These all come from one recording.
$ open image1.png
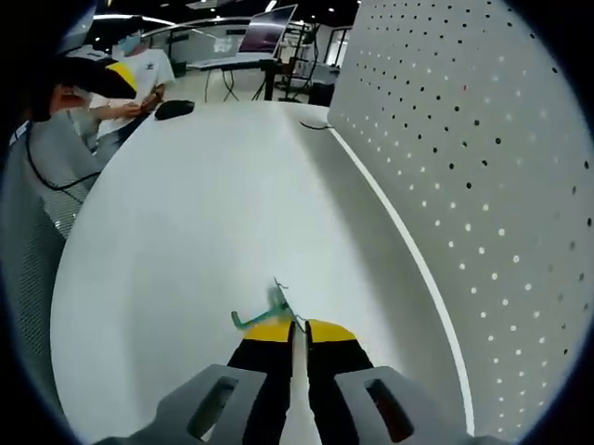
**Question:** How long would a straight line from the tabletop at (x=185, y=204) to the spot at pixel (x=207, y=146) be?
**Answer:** 4.9 in

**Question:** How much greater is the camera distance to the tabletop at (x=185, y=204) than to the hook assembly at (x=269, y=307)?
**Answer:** 1.7 in

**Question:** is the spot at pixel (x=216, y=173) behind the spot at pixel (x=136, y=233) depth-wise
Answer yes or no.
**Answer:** Yes

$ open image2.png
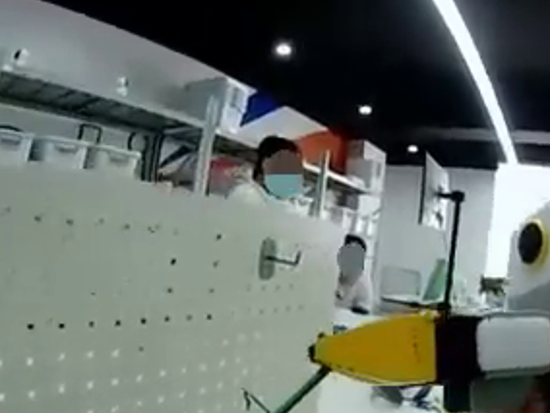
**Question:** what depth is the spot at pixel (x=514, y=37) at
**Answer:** 108.0 in

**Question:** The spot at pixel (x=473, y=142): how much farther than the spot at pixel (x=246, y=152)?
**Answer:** 70.7 in

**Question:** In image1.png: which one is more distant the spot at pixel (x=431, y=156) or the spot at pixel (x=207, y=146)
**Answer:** The spot at pixel (x=207, y=146)

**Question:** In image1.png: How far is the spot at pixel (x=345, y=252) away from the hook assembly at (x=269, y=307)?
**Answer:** 3.4 in

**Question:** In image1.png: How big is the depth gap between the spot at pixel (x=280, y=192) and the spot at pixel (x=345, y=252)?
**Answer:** 1.4 in

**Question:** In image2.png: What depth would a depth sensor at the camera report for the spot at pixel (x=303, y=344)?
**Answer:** 20.2 in

